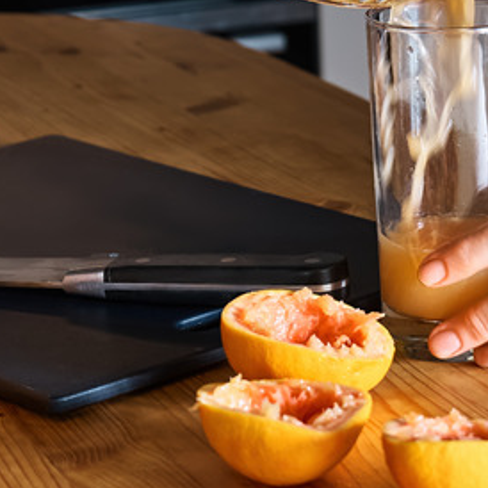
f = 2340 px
1. How much distance separates the camera from the grapefruit peel at (474,465)?
103.5 centimeters
